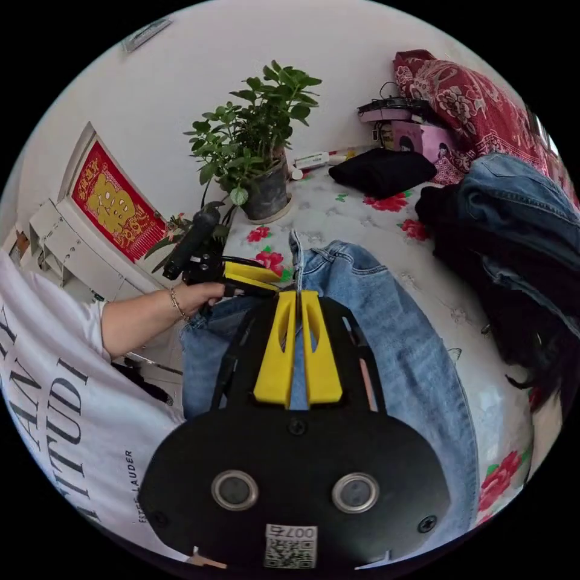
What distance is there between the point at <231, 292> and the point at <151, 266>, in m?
1.765 meters.
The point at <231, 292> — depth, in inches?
10.1 inches.
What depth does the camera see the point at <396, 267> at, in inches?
11.7 inches.
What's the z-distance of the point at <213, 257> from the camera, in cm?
24.4 centimeters.
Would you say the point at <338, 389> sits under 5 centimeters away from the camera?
Nope.
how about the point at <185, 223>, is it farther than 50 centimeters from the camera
Yep.
